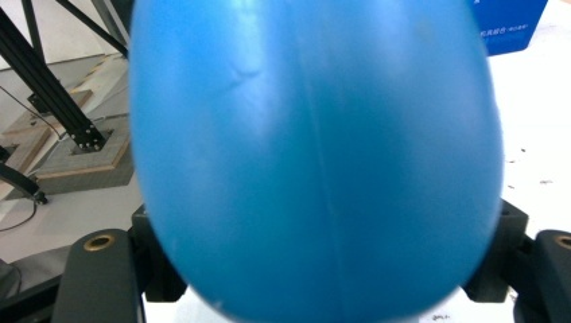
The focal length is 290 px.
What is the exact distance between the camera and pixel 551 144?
21.9cm

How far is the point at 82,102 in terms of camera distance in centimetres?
187.8

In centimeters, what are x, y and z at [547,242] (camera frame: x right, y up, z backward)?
(5.9, -1.8, -6.5)

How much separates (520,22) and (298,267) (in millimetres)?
380

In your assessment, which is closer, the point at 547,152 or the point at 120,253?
the point at 120,253

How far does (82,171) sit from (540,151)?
1603 mm

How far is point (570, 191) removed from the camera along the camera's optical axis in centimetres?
18.9

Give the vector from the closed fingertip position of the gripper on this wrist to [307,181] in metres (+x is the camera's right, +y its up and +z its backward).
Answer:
(-0.005, 0.004, 0.067)

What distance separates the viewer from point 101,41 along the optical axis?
93.02 inches

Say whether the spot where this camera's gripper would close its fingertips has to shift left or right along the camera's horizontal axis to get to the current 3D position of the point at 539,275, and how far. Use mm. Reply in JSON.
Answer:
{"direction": "right", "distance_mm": 45}

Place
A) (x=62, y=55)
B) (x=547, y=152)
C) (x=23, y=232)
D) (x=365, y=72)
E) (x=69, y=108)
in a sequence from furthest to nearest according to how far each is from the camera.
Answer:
(x=62, y=55)
(x=69, y=108)
(x=23, y=232)
(x=547, y=152)
(x=365, y=72)

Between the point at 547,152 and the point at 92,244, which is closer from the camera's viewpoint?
the point at 92,244

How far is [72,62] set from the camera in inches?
97.81

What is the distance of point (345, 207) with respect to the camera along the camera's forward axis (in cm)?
4.7

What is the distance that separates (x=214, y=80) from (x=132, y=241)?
2.02 inches

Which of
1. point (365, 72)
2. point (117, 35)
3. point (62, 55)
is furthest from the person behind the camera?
point (62, 55)

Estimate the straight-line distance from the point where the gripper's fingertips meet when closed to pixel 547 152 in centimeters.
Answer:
21.2

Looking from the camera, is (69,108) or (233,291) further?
(69,108)

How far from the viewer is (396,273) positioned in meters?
0.05

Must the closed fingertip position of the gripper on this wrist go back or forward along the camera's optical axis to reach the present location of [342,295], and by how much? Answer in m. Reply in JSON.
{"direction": "back", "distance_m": 0.061}

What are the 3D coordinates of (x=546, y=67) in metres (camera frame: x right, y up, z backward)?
(0.259, 0.093, -0.289)

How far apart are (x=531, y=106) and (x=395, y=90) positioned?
0.949 ft

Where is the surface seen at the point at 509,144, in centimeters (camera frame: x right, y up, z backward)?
(17.5, 1.3, -22.6)

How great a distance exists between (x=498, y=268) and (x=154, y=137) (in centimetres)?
8.6

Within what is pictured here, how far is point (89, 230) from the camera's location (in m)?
1.11

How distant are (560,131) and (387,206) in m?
0.27

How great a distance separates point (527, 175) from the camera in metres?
0.20
